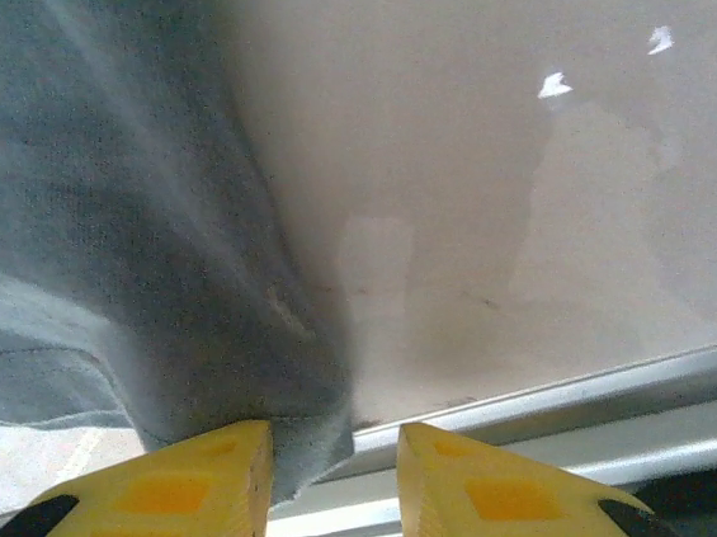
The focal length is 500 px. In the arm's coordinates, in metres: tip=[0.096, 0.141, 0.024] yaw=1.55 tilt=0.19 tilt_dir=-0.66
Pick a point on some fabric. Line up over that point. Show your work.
Fabric: pixel (112, 283)
Spot straight below the gripper: (341, 403)
Gap right in the image: about -0.039 m
Gap up in the image: about 0.030 m
Image right, in the arm's axes = (cos(yaw), sin(yaw)) = (cos(1.55), sin(1.55)) = (0.021, 1.000)
Image up, in the arm's axes = (-sin(yaw), cos(yaw)) = (-1.000, 0.021)
Move = gap right * image right + gap up * image up = -0.039 * (0.021, 1.000) + 0.030 * (-1.000, 0.021) = (-0.031, -0.038) m
Target = tip + move = (0.096, 0.141) + (-0.031, -0.038) = (0.065, 0.103) m
Distance to move = sqrt((-0.031)^2 + (-0.038)^2) = 0.049 m
Already lined up (within 0.02 m)? 0.049 >= 0.02, so no
